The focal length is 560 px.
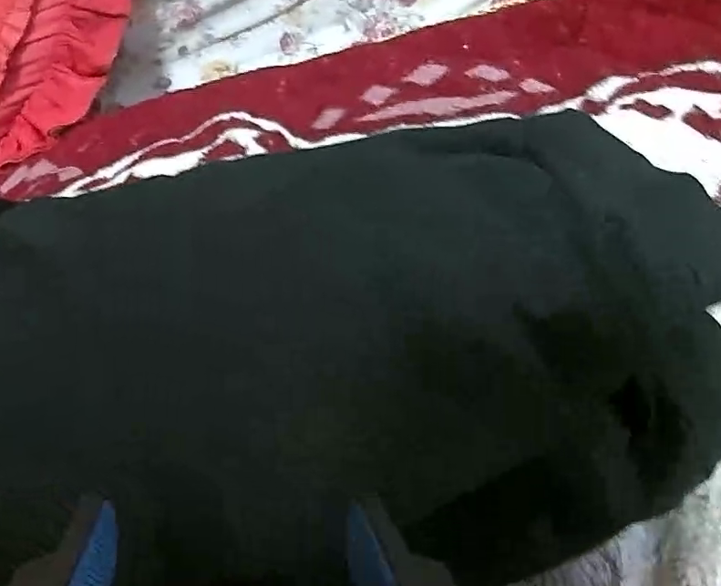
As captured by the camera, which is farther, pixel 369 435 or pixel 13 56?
pixel 13 56

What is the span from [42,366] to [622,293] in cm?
16.7

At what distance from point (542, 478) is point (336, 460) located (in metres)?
0.050

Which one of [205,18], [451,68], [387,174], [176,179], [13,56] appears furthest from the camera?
[205,18]

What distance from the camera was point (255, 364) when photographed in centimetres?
14.0

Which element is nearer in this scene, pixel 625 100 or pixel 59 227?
pixel 59 227

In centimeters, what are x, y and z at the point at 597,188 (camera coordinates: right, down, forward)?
(7.5, -3.4, 16.3)

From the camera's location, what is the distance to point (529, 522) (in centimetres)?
12.2

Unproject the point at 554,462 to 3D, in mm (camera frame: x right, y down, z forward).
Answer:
(47, 37, 122)

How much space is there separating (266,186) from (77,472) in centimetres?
11.0

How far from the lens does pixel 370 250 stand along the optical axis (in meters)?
0.155

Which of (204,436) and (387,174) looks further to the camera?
(387,174)

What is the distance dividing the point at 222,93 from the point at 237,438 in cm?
26.2

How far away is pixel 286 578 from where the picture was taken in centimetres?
12.1

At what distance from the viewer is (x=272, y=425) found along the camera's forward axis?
5.19 inches

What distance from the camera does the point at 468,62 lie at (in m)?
0.292

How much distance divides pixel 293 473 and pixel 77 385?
70 mm

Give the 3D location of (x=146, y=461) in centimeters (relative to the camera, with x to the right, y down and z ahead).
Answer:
(-5.4, 4.3, 13.1)

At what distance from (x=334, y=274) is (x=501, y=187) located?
0.062 m

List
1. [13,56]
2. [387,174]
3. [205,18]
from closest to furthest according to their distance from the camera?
[387,174], [13,56], [205,18]

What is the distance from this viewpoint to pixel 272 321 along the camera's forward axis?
147 millimetres

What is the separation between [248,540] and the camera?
122mm

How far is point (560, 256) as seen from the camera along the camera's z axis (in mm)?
146
